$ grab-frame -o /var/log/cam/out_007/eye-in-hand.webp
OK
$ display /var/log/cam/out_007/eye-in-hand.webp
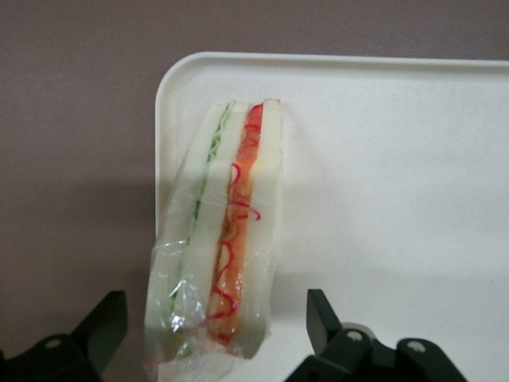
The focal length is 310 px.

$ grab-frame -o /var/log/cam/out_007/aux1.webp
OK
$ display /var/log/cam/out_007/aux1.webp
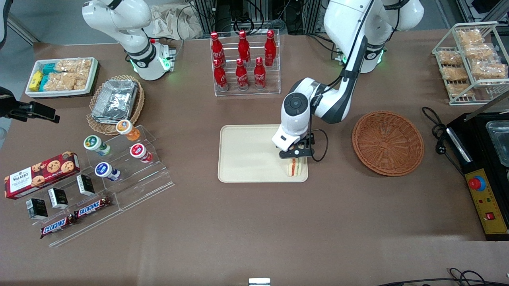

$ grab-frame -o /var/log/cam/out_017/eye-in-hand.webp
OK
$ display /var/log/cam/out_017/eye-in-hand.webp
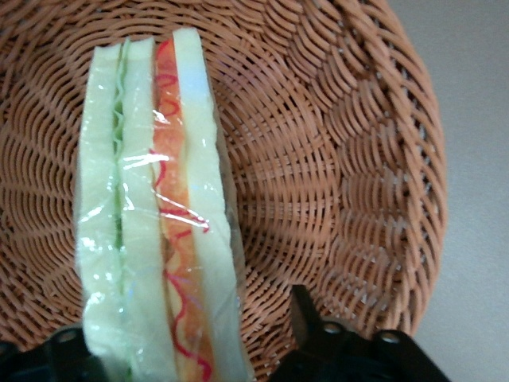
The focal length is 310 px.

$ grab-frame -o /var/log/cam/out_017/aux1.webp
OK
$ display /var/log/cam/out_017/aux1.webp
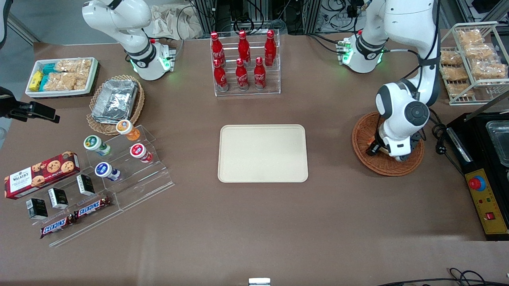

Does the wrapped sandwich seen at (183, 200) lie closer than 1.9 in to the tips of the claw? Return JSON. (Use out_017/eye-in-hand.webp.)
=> {"estimate": false}
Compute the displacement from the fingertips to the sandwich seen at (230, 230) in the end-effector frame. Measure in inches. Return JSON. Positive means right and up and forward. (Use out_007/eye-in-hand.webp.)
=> {"right_in": 0.0, "up_in": 1.5, "forward_in": -0.5}
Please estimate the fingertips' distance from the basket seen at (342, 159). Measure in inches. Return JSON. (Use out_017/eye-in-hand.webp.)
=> {"estimate_in": 3.7}
